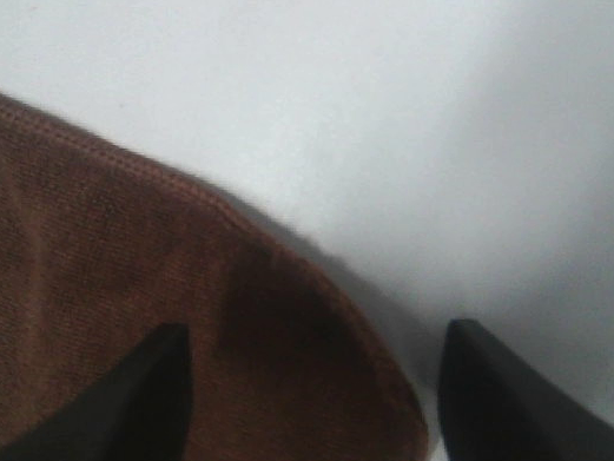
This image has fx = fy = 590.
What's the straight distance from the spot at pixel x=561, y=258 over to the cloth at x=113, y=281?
106 millimetres
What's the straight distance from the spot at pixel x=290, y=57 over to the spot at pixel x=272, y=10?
12 millimetres
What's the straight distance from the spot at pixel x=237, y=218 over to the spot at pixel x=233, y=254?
9 millimetres
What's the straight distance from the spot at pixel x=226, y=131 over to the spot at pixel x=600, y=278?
91 millimetres
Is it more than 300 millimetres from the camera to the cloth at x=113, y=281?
no
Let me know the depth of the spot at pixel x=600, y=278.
124 millimetres
